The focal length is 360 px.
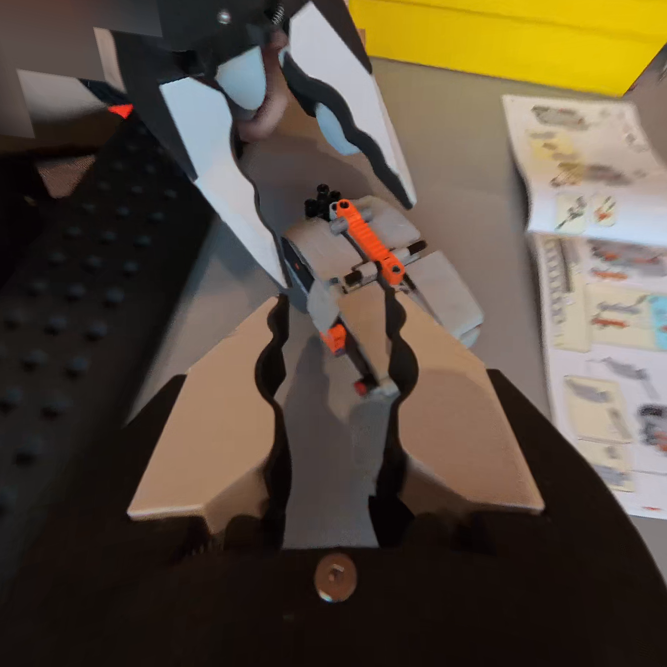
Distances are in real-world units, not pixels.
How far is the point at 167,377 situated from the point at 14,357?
0.245 ft

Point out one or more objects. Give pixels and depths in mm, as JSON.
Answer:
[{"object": "model", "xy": [321, 242], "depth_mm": 187}, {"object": "yellow bin", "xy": [515, 6], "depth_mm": 306}]

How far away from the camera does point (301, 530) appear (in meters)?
0.177

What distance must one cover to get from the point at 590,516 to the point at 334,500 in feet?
0.460

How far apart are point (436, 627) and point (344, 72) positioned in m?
0.202

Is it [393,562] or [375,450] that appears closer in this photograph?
[393,562]

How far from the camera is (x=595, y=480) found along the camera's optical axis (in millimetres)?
66

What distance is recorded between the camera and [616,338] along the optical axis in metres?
0.222

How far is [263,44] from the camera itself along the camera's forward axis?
0.170 m

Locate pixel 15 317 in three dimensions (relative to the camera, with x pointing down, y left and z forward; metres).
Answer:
(-0.009, 0.177, 0.205)

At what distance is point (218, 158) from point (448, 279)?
126 mm

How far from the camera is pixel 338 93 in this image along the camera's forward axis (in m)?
0.170

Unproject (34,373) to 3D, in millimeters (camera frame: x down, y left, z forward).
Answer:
(20, 154, 190)

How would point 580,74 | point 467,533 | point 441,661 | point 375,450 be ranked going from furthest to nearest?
point 580,74
point 375,450
point 467,533
point 441,661

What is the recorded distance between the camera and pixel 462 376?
0.091 metres

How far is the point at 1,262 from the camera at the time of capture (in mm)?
248

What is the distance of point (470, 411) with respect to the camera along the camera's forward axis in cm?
8.1

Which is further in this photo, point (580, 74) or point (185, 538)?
point (580, 74)
